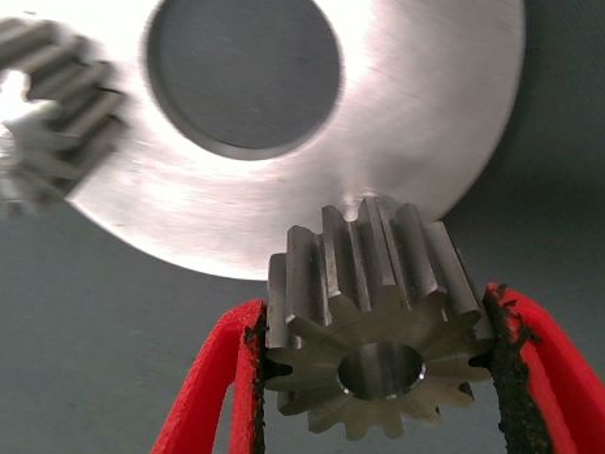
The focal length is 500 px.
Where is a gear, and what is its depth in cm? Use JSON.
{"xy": [380, 324], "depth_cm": 8.3}
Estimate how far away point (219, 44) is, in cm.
12.8
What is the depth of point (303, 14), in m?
0.12
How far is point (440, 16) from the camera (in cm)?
11.9
